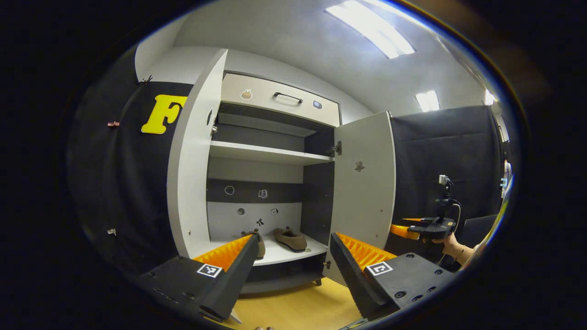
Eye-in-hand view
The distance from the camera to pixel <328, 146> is 0.624 m.
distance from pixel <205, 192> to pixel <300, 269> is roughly 0.645 m
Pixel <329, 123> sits 0.573 m from the camera.
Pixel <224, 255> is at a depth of 0.093 m.
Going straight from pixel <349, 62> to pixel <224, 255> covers 2.196 m.
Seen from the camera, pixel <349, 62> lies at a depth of 1.319 m.
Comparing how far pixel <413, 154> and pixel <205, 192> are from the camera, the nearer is pixel <205, 192>.
